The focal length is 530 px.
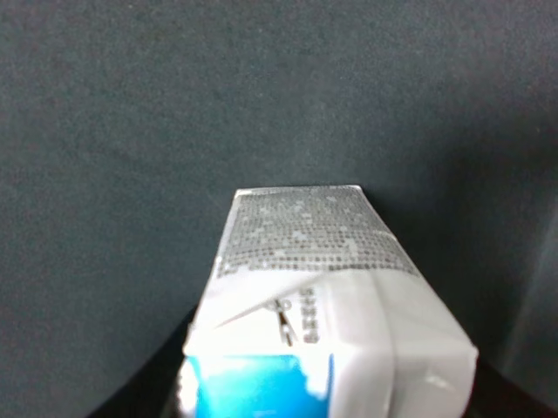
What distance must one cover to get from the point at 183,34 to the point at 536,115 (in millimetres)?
120

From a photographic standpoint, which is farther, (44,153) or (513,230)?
(513,230)

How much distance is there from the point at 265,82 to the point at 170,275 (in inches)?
2.78

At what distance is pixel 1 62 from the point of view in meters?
0.152

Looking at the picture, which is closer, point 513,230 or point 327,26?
point 327,26

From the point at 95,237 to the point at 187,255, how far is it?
0.029m

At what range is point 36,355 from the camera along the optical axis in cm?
17.7

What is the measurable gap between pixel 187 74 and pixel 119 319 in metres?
0.084

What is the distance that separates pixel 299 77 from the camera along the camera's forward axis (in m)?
0.166

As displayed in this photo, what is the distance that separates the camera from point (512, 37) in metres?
0.174

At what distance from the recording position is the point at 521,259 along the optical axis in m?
0.196

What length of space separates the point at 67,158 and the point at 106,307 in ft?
0.166

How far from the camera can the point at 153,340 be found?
181mm

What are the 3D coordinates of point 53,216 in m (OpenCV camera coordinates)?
(-0.072, 0.001, 0.166)

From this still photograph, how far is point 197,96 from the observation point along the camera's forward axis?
163 millimetres

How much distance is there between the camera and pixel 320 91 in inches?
6.64

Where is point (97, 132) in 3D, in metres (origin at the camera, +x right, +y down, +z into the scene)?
(-0.056, -0.024, 0.161)

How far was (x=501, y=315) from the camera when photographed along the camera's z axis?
0.659ft

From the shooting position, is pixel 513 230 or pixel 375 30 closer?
pixel 375 30

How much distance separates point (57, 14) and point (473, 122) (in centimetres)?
13.4

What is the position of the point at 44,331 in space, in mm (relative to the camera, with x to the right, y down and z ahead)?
(-78, 39, 175)
